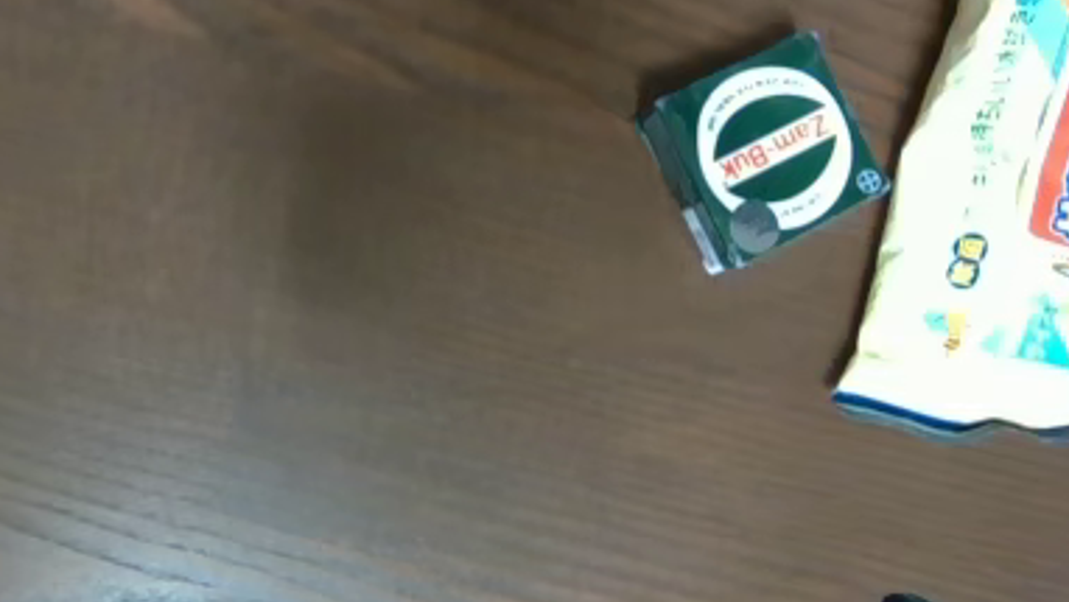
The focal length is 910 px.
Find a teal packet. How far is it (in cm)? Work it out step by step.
Location: (756, 141)
Edges: (673, 195), (849, 109)
Span in the image = sqrt((849 - 673)^2 + (195 - 109)^2) = 196 px
Real span: about 6.6 cm
Distance = focal length * real span / span in the image = 910 * 6.6 / 196 = 30.6 cm
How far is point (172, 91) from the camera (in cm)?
30.5
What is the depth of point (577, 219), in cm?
32.1
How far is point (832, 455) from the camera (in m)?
0.329
